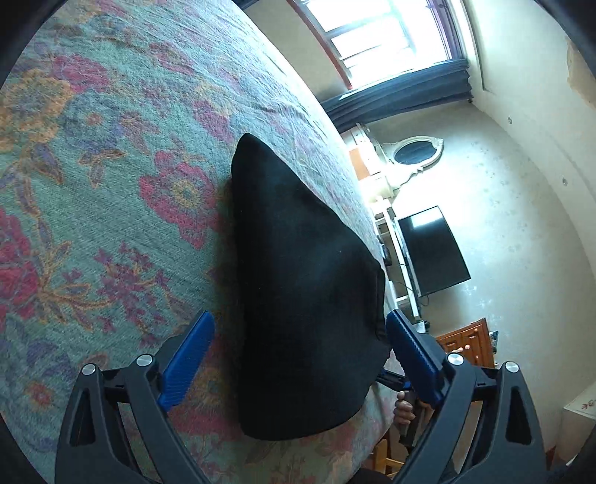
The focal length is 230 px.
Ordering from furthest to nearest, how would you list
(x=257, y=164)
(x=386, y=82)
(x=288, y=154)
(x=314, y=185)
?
(x=386, y=82), (x=314, y=185), (x=288, y=154), (x=257, y=164)

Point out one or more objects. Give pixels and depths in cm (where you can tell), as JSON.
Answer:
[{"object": "wooden cabinet", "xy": [469, 342], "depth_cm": 134.8}, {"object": "black pants", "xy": [298, 282]}, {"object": "television", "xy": [432, 249], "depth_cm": 193.5}, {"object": "window", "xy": [379, 33]}, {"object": "floral bedspread", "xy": [93, 185]}]

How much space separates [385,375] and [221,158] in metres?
0.471

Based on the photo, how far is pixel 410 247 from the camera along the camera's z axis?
206.3 centimetres

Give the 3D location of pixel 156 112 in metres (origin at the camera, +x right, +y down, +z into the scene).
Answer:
(-0.119, -0.115, 0.137)

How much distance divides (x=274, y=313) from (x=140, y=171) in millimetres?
135

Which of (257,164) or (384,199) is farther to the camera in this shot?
(384,199)

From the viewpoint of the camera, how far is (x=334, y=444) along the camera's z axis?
0.650 feet

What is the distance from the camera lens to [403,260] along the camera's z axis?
1.949m

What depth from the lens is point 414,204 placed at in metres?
2.428

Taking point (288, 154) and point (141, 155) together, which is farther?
point (288, 154)

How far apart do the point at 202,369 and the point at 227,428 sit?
0.048m

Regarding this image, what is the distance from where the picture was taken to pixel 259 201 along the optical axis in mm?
181

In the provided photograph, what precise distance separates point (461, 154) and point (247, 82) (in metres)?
3.128

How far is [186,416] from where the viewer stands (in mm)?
97

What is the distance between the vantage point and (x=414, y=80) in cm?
221.3

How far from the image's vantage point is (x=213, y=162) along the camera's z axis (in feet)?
0.650

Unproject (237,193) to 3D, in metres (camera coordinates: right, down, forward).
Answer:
(-0.053, -0.050, 0.190)
